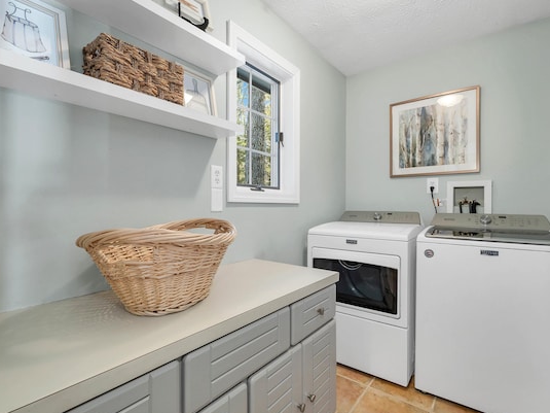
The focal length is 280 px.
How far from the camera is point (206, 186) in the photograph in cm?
145

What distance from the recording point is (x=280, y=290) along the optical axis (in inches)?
41.7

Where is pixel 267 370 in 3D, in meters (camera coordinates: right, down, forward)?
(-0.02, 0.55, 0.94)

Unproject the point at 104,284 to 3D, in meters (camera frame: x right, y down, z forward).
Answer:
(-0.65, 0.30, 1.08)

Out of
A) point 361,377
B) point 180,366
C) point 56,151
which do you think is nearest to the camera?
point 180,366

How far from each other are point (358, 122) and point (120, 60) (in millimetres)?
2215

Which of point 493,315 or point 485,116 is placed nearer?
point 493,315

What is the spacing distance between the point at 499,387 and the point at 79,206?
7.12ft

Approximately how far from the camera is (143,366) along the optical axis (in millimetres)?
609

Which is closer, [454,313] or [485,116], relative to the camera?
[454,313]

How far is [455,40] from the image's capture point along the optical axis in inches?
85.2

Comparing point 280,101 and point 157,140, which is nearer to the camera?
point 157,140

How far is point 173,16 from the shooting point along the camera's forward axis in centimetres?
108

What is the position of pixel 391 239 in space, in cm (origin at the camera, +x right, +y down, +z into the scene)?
(72, 20, 173)

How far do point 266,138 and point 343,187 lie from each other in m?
1.03

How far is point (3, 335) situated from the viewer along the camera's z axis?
70 centimetres

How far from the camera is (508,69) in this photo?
2.01 metres

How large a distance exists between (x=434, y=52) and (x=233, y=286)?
247cm

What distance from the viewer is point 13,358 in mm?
589

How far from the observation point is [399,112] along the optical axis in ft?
8.01

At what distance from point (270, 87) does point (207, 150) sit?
957mm

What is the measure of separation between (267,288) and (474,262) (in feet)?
3.94

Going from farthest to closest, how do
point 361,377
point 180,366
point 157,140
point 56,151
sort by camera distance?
point 361,377
point 157,140
point 56,151
point 180,366
